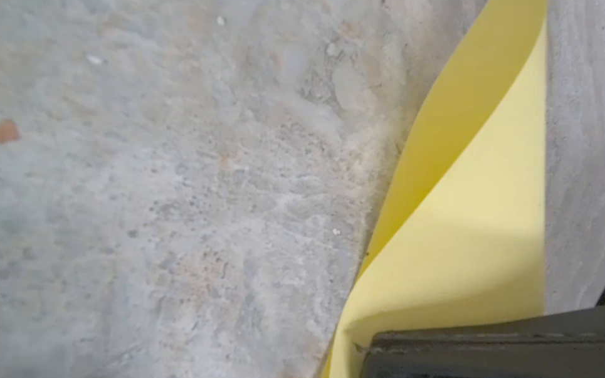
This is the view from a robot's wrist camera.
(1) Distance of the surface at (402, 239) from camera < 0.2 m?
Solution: yes
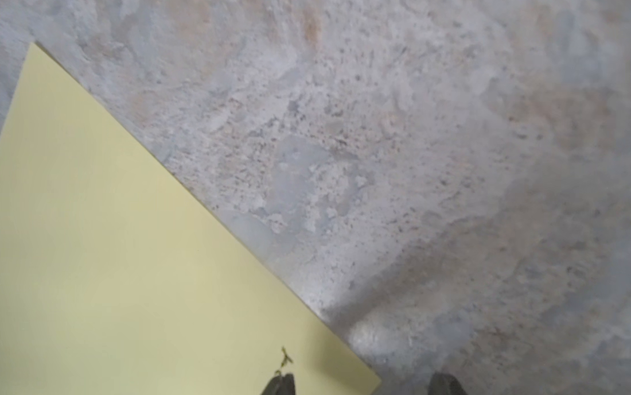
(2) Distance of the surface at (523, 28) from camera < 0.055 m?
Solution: no
